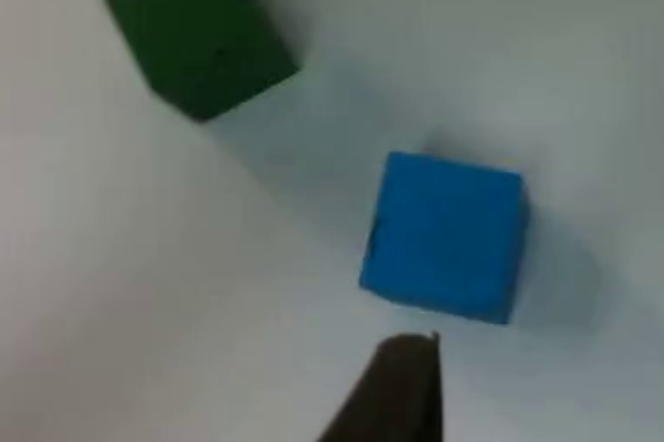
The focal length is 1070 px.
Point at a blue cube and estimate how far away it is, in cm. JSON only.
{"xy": [448, 228], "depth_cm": 36.6}
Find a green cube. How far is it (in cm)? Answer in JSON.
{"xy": [210, 51], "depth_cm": 39.4}
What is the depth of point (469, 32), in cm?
43.7
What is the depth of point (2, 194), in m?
0.436
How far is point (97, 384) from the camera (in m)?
0.411
